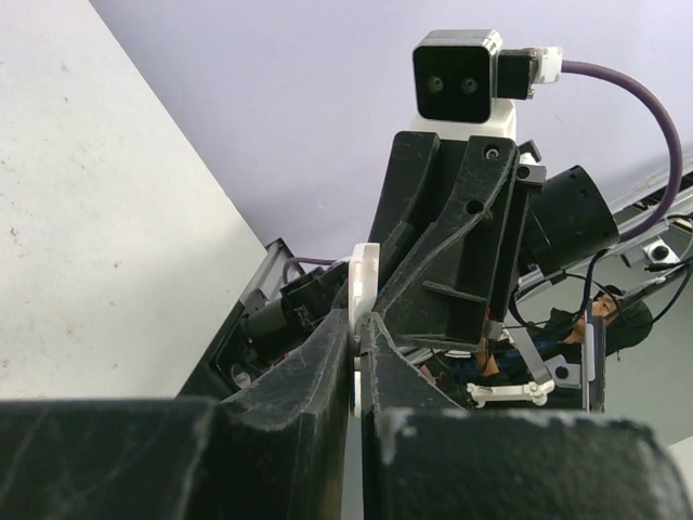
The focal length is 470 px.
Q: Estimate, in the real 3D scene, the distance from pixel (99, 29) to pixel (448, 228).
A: 65.4 cm.
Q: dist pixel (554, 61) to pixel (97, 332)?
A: 36.5 cm.
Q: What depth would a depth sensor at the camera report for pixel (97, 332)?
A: 37.0 cm.
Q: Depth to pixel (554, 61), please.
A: 24.3 cm.
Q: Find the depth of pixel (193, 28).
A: 73.6 cm.
